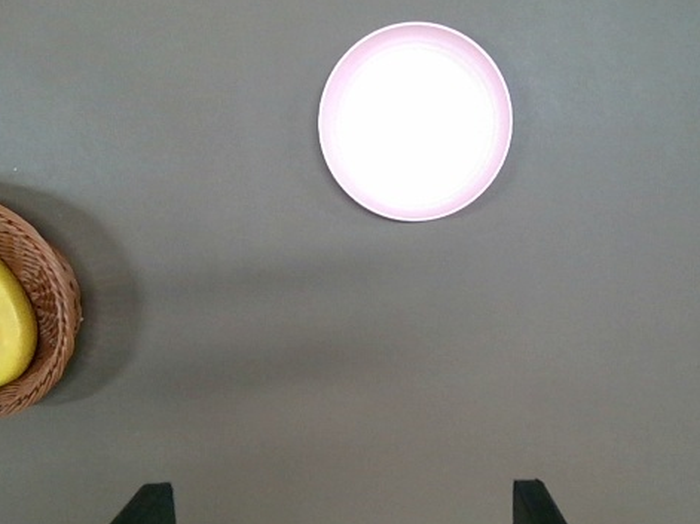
- How much is the distance from the point at <110, 319> to the point at <397, 389>?
(A) 111.3 cm
(B) 61.3 cm
(C) 202.0 cm
(D) 33.8 cm
- (D)
- Say whether the point at <201, 66> is located less than 80 cm from the camera that shot this.
(A) Yes
(B) No
- (A)
- Roughly how far is the point at <584, 42> from the point at <201, 66> in the actual scene?
(A) 39.7 cm
(B) 71.3 cm
(C) 22.1 cm
- (A)
